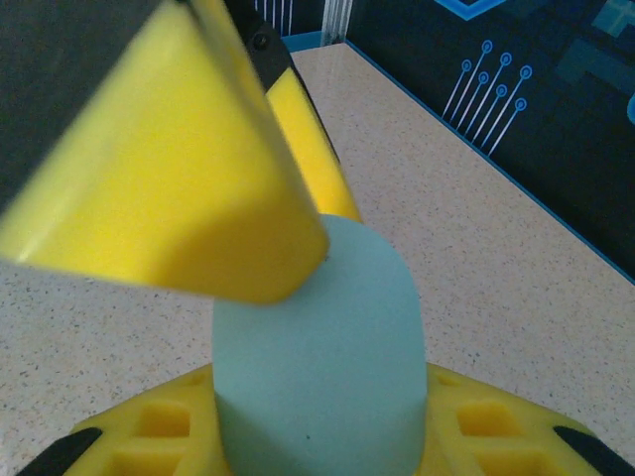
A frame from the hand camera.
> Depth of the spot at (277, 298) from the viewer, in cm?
7.0 cm
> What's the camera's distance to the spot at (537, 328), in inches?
16.9 in
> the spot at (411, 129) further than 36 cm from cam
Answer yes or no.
yes
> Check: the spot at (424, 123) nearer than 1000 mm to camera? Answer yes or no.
yes
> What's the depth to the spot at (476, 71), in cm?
59.5 cm
